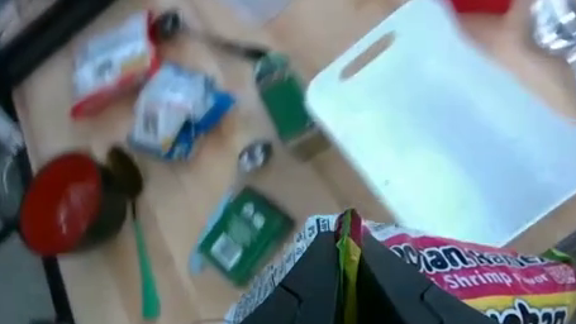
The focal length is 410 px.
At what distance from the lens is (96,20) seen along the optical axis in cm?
63.9

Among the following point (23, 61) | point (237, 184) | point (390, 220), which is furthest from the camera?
point (23, 61)

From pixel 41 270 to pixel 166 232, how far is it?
185 mm

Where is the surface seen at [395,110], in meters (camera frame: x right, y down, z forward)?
(0.104, -0.049, 0.395)

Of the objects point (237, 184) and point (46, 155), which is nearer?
point (237, 184)

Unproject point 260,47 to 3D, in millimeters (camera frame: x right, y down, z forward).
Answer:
(-32, -133, 494)

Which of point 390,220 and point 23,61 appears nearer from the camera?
point 390,220

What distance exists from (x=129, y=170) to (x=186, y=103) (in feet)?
0.37

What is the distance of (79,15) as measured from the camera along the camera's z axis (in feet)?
2.08

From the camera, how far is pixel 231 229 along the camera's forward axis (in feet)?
1.28

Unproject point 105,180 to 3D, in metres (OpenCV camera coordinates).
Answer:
(-0.187, 0.019, 0.436)

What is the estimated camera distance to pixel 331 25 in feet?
1.53

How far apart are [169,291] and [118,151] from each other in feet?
0.57

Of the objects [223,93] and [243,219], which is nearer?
[243,219]

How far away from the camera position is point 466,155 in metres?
0.35

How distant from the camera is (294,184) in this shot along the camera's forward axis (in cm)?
41.5

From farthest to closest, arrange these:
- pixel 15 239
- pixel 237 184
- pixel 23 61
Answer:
pixel 23 61, pixel 15 239, pixel 237 184

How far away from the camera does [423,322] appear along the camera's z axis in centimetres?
6.1

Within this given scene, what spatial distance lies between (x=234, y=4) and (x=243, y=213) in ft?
0.94

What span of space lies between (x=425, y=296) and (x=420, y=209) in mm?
300

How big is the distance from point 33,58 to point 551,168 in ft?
2.29

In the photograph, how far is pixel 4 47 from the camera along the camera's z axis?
680 mm

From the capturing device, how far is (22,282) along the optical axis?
51.8cm
